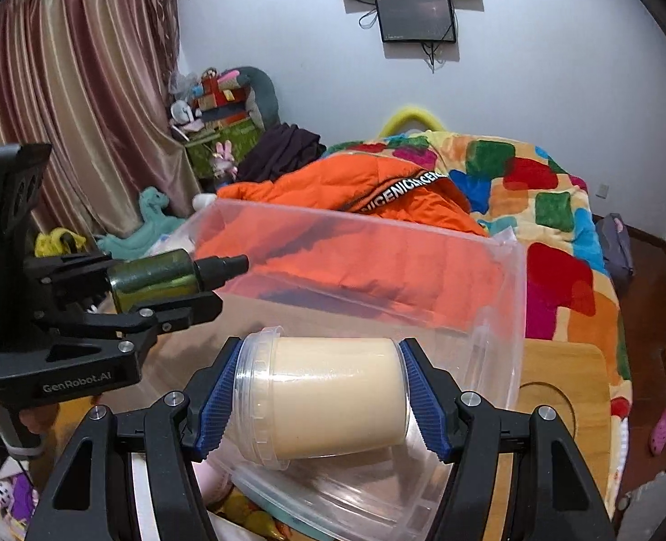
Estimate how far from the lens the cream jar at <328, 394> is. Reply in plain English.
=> The cream jar at <328, 394> sits about 0.094m away.
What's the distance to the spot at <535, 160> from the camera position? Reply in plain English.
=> It's roughly 0.571m from the lens.
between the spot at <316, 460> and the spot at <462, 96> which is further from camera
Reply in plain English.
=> I think the spot at <462, 96>.
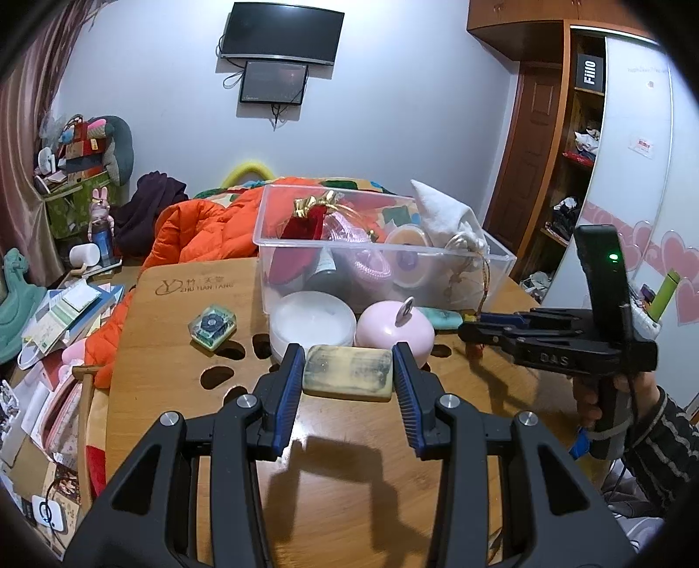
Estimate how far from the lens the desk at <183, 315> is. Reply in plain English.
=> The desk at <183, 315> sits about 0.203m away.
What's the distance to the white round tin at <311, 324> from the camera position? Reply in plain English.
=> It's roughly 0.185m from the lens.
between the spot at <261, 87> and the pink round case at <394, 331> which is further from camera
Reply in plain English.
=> I think the spot at <261, 87>.
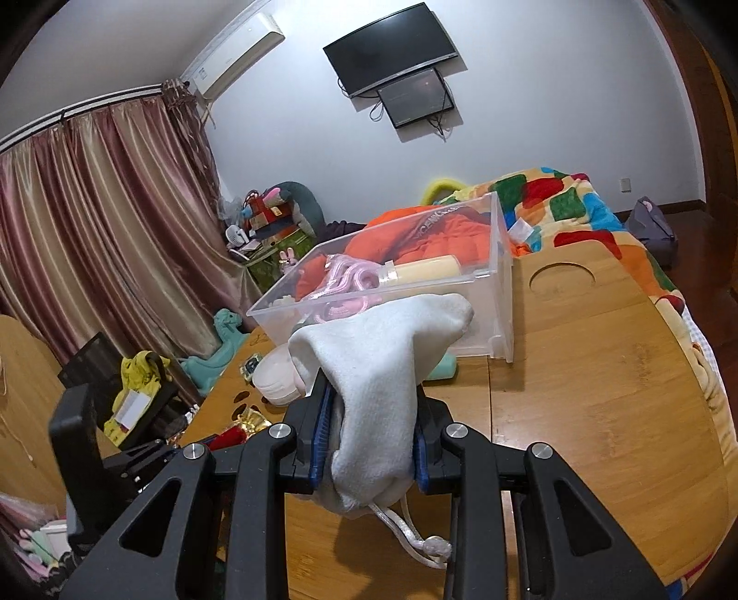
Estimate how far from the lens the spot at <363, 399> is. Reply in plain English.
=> The spot at <363, 399> sits about 0.074m away.
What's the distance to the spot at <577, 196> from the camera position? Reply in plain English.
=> It's roughly 0.533m from the lens.
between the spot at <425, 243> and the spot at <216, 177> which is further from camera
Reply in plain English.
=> I think the spot at <216, 177>.
